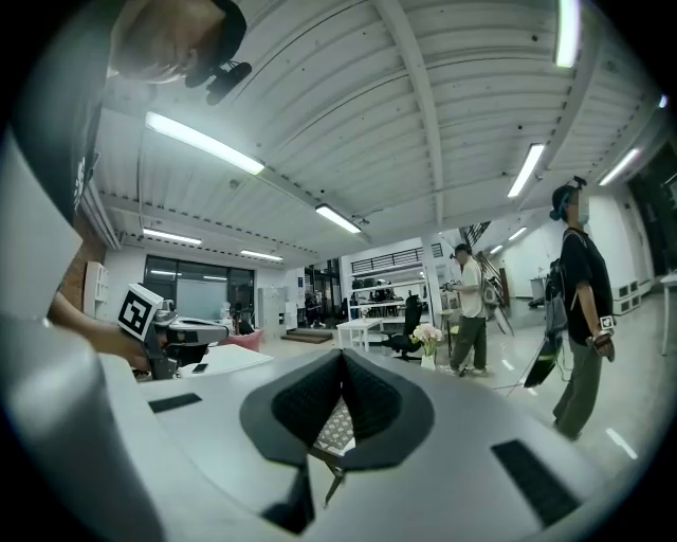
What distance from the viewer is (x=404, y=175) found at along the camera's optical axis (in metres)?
2.097

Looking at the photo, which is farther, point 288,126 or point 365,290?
point 365,290

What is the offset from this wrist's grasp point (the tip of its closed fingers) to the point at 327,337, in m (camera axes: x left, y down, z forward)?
(0.450, 1.906, 4.484)

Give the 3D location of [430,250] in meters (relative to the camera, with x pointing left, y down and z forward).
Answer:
(-2.099, -0.522, 3.541)

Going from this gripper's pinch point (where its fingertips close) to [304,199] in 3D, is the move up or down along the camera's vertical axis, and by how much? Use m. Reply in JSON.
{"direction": "up", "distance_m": 1.157}

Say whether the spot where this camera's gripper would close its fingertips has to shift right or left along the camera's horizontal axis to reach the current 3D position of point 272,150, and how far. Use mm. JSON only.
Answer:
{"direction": "left", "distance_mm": 803}

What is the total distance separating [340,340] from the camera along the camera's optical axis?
2.638 metres

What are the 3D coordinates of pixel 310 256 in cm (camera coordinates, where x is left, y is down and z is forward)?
(105.5, -50.4, 516.4)

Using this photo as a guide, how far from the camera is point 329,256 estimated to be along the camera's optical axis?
5115mm

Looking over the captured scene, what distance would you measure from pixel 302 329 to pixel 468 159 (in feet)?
20.649

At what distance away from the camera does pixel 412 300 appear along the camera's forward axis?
225.1 centimetres

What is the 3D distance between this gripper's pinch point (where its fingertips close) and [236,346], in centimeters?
177.8

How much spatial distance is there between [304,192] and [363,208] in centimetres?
121.3

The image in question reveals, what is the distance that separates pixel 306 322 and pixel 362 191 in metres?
4.823

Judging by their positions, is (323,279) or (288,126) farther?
(323,279)

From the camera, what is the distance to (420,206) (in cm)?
298.3

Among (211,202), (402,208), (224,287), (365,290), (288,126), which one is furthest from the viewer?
(224,287)

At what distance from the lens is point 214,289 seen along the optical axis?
4.210 m

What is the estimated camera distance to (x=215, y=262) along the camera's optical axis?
4.183 metres

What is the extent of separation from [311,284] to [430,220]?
4214 mm

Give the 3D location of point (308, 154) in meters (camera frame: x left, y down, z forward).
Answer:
(0.409, -1.412, 1.633)

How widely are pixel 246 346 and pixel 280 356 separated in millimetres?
1808

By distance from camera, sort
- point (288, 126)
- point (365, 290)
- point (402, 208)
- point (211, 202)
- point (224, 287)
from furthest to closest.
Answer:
point (224, 287) > point (365, 290) > point (402, 208) > point (211, 202) > point (288, 126)

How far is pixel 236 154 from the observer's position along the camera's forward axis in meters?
1.099

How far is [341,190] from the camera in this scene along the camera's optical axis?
7.813ft

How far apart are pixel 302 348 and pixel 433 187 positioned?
4.593 meters
